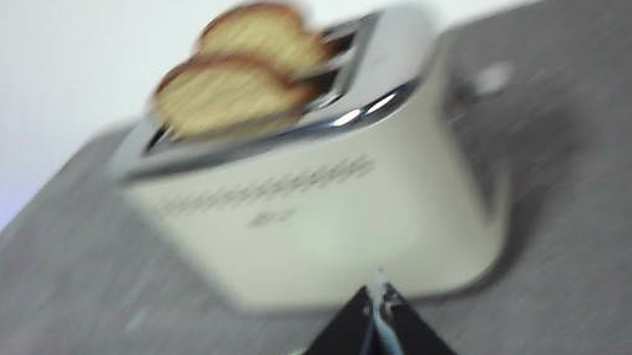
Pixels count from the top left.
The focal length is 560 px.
- If the toaster were slid to the bread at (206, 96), which way would it move in the image, down or up?
(A) down
(B) up
- B
- Would the fingers be to the left of the toaster in this picture?
(A) No
(B) Yes
- A
- To open up space between the gripper and the bread, which way should the gripper move sideways?
(A) left
(B) right
- B
